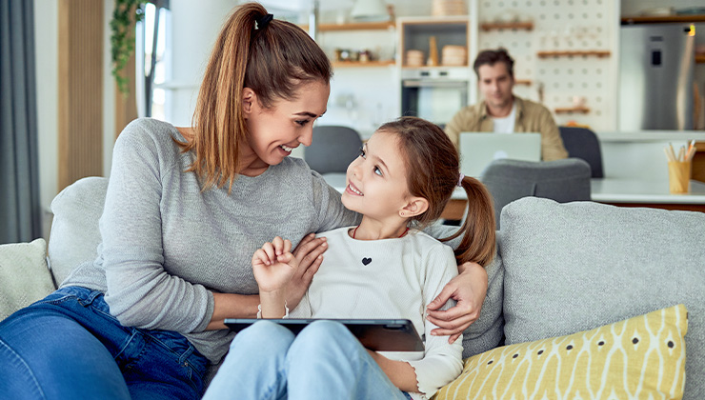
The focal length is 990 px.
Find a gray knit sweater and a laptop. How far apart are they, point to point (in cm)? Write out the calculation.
Gray knit sweater: pixel (191, 233), depth ≈ 204.4 cm
Laptop: pixel (495, 150), depth ≈ 344.9 cm
Gap across the image ≈ 86.2 cm
Depth gap = 344.9 - 204.4 = 140.5 cm
Straight-line distance = √(gap across the image² + depth gap²) = √(86.2² + 140.5²) = 164.8 cm
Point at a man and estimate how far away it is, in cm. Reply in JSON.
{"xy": [505, 108], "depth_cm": 402.8}
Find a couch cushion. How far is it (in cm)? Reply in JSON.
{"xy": [75, 225], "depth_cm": 230.8}
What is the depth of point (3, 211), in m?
3.741
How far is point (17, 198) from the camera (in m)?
3.802
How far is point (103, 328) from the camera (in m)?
2.005
